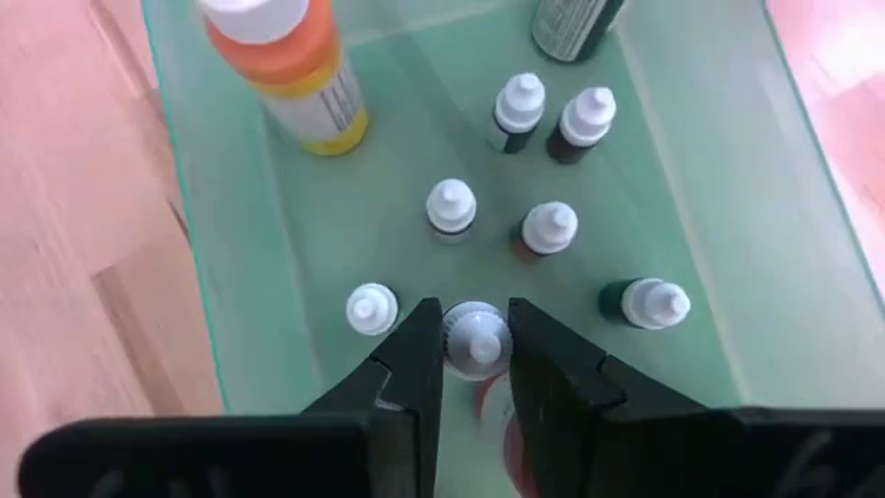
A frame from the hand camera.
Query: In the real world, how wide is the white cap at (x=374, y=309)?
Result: 0.7 in
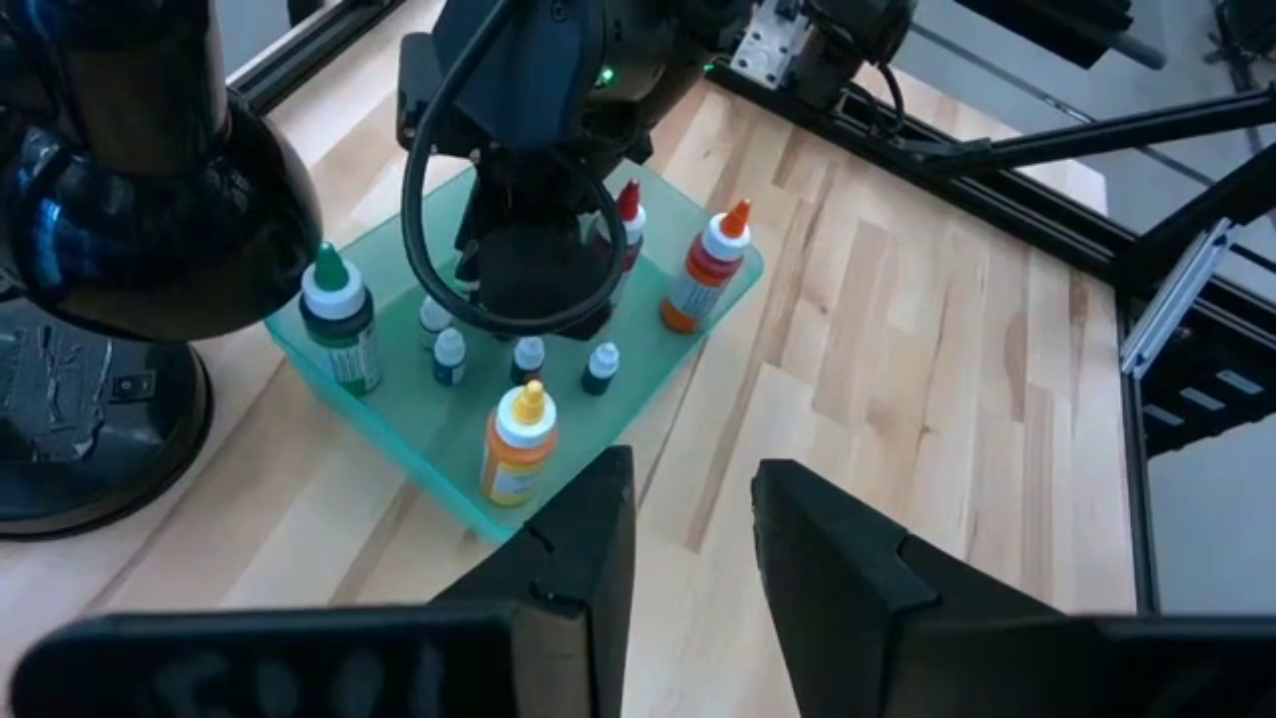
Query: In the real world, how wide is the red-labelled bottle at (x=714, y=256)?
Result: 1.2 in
